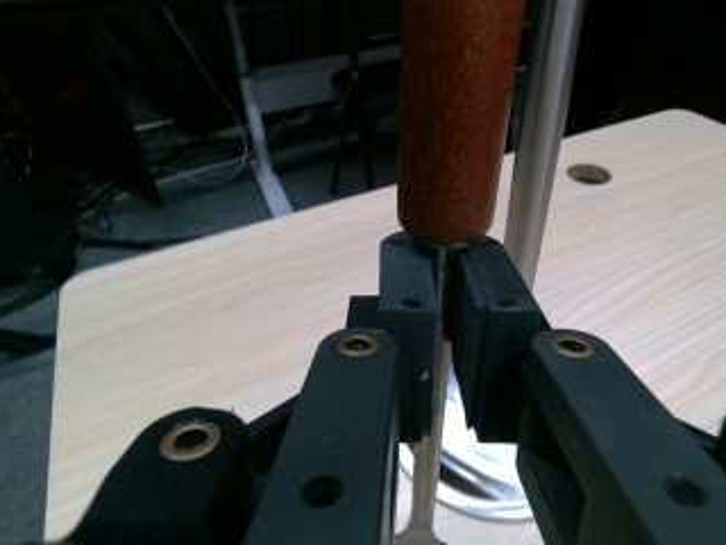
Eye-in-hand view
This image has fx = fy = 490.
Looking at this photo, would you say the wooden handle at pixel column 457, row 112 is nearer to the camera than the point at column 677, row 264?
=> Yes.
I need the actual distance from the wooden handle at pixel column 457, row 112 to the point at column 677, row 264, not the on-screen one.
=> Estimated: 17.1 inches.
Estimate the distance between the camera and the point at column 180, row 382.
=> 14.6 inches or so.
